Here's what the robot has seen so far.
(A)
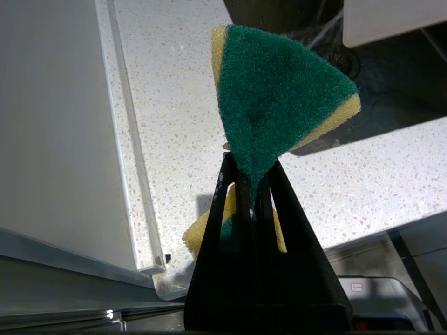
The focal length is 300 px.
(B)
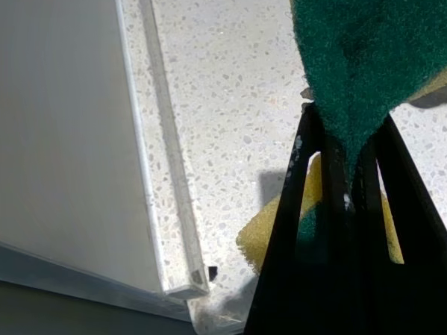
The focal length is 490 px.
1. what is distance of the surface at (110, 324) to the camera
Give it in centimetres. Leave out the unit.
25.4
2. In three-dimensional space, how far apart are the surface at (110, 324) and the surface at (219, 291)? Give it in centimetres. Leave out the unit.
6.8
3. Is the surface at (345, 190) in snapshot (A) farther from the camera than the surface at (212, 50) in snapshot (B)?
no
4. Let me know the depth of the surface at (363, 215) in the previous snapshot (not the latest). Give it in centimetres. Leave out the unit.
30.0
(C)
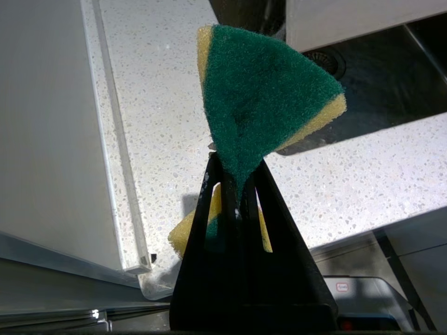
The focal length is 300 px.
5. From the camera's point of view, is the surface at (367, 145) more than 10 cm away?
yes
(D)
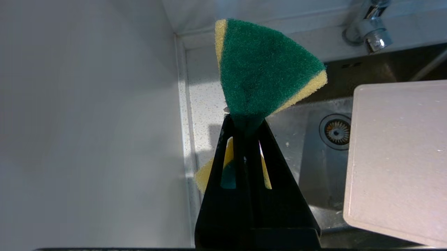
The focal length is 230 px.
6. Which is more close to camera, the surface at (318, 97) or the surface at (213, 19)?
surface at (213, 19)
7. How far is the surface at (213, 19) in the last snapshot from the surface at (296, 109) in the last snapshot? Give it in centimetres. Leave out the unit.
38.4
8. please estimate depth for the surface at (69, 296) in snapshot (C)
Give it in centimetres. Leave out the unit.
20.6
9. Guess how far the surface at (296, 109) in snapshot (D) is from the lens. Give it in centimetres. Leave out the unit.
73.0
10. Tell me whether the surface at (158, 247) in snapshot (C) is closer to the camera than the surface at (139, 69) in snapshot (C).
yes
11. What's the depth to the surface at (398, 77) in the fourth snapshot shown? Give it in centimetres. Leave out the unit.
66.2
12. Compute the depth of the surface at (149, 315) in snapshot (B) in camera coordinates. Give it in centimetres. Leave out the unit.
29.8
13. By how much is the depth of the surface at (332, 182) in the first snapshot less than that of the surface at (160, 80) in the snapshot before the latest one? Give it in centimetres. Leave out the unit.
6.8
